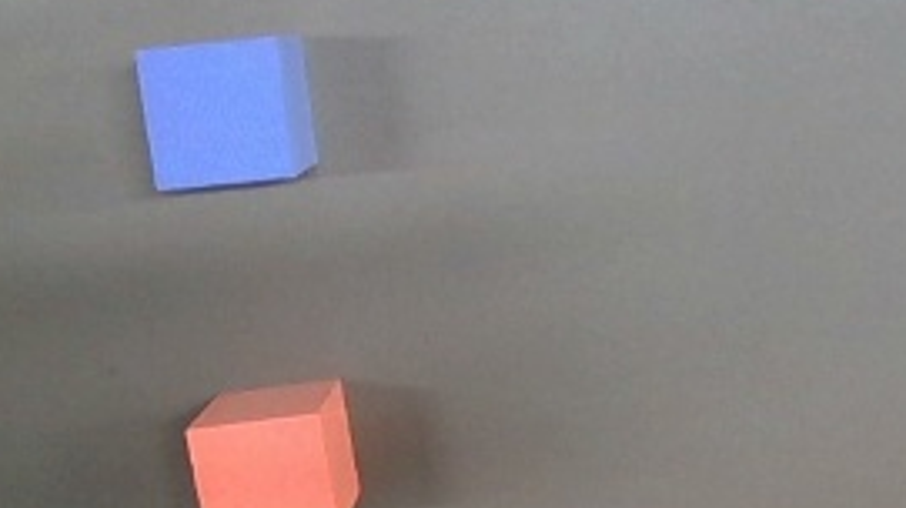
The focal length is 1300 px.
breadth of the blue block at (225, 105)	2.7 inches.
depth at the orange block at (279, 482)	23.0 inches.
